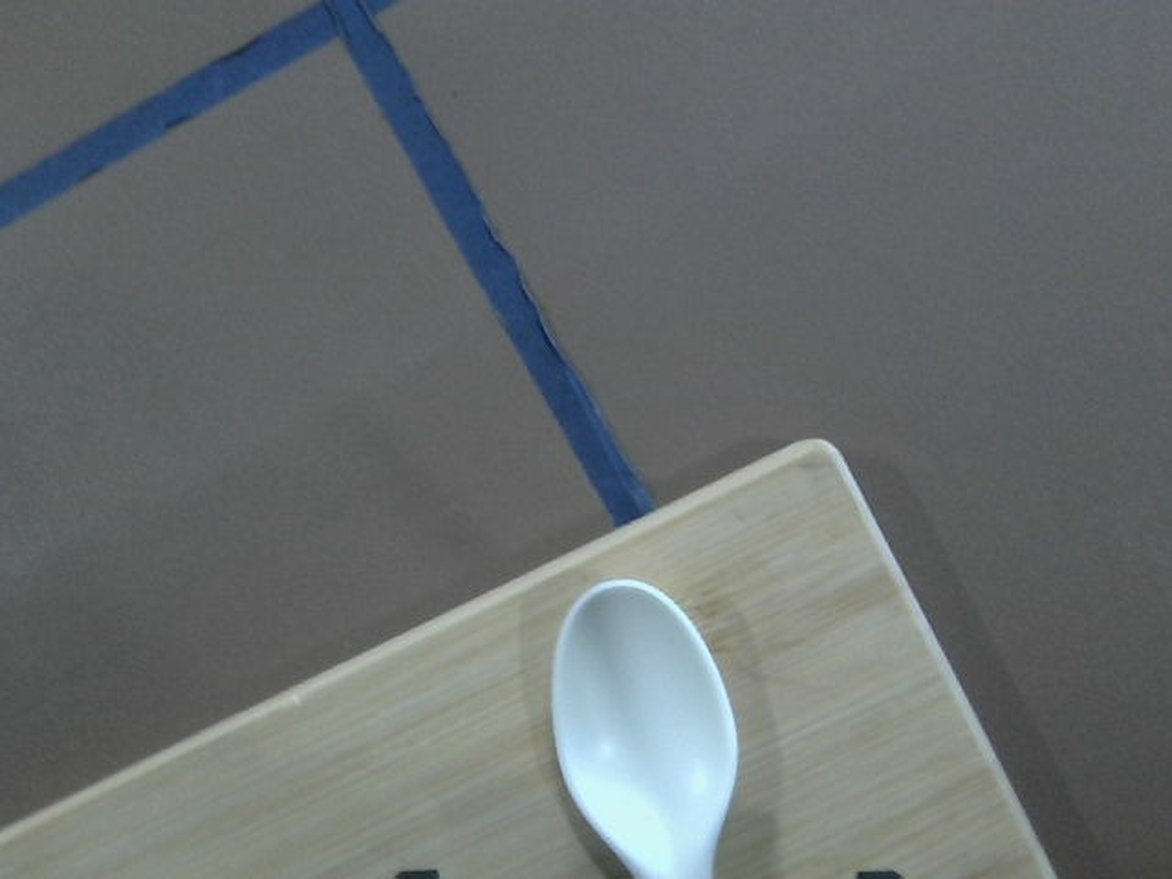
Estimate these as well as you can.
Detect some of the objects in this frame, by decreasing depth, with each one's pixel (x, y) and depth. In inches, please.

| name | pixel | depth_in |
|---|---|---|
| blue tape | [306, 32] | 7.9 |
| blue tape | [376, 59] | 7.8 |
| wooden cutting board | [861, 748] | 6.6 |
| white spoon | [645, 729] | 6.3 |

